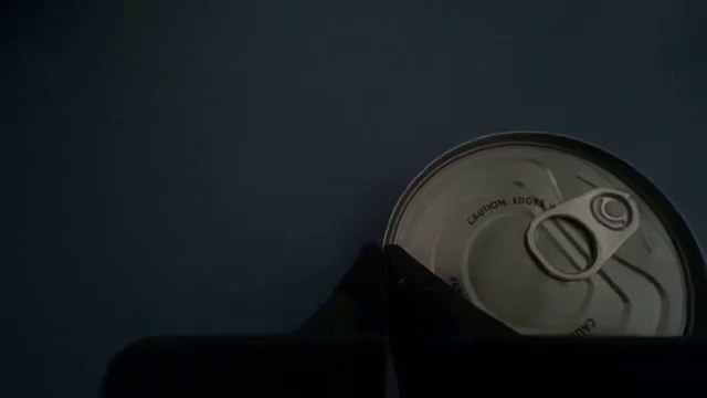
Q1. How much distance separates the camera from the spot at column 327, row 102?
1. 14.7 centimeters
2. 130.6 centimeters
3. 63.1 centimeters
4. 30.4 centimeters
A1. 1.

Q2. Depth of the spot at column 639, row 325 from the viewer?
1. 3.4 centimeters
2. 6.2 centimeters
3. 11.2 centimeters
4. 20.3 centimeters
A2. 3.

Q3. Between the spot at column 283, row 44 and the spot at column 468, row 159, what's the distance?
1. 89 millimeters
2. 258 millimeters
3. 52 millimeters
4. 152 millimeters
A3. 1.

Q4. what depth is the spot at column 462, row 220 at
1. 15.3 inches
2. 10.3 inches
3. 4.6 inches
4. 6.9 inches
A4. 3.

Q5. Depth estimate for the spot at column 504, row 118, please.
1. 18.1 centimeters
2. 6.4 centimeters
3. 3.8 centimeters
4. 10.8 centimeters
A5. 1.

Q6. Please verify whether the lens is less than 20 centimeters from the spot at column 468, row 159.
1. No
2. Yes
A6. 2.

